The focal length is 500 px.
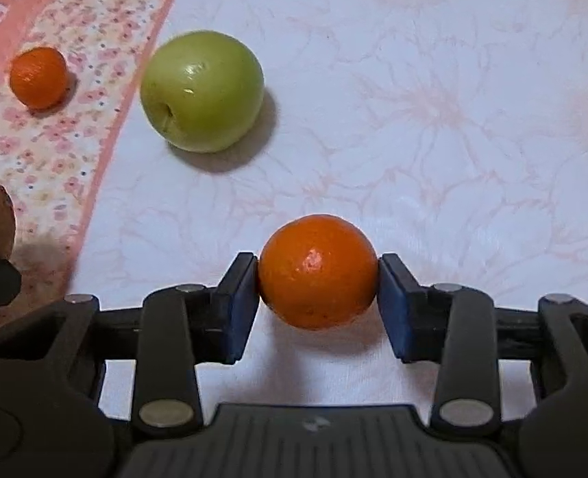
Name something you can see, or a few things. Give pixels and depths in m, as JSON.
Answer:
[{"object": "white sheet", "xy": [479, 134], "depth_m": 0.217}]

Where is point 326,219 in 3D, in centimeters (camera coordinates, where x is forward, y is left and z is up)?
(14.2, -0.9, 0.5)

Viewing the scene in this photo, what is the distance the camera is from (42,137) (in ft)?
0.843

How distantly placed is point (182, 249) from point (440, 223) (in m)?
0.109

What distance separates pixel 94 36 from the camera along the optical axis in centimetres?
28.3

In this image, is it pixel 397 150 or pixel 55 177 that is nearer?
pixel 397 150

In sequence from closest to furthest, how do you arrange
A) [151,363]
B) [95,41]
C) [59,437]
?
1. [59,437]
2. [151,363]
3. [95,41]

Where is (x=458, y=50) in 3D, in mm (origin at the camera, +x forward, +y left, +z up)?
(238, -84, 94)

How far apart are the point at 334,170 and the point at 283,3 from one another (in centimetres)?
11.7

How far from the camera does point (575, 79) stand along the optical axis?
22.1 cm

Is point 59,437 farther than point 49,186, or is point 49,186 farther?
point 49,186

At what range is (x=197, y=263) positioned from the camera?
0.701ft

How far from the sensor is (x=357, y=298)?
136 mm

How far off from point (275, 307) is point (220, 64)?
0.366 feet

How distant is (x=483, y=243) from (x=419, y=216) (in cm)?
2.9

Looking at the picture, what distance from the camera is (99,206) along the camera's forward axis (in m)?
0.232

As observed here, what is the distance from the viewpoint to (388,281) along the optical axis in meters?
0.125

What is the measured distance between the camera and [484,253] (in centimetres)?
19.6
